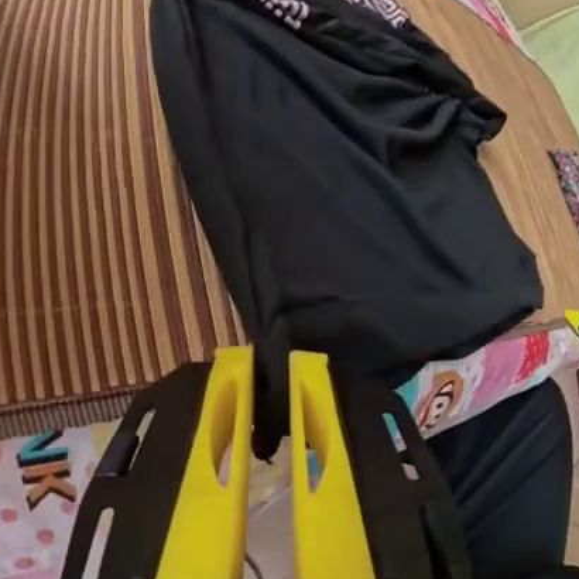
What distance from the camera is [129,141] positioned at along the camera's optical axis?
0.719ft

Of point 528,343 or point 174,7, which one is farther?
point 528,343

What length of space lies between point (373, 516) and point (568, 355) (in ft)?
2.305

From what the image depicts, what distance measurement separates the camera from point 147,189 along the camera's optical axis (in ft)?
0.709

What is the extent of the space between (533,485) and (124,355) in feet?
1.661

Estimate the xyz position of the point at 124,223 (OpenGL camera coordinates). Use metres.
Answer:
(-0.087, 0.037, -0.202)

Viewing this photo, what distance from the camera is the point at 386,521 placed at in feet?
0.222

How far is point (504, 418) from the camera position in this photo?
1.553ft

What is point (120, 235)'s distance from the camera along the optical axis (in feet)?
0.652

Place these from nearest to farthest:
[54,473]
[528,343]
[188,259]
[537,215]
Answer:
1. [54,473]
2. [188,259]
3. [528,343]
4. [537,215]

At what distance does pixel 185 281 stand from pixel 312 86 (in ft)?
0.617

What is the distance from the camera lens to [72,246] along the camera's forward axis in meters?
0.182

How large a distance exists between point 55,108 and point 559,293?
71.0 centimetres

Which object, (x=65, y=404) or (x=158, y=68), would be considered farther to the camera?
(x=158, y=68)

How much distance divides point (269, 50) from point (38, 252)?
0.227 metres

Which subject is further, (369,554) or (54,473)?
(54,473)

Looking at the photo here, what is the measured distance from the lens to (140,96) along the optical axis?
234mm

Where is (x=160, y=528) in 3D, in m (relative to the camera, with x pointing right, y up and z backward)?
(-0.024, -0.044, -0.063)

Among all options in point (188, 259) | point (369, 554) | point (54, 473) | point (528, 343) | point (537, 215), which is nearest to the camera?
point (369, 554)

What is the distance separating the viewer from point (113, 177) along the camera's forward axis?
0.207 metres

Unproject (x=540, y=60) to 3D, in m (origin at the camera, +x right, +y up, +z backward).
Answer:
(1.385, 1.340, -1.821)

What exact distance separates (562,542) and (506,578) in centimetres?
11.8

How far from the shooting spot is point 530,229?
0.583 meters
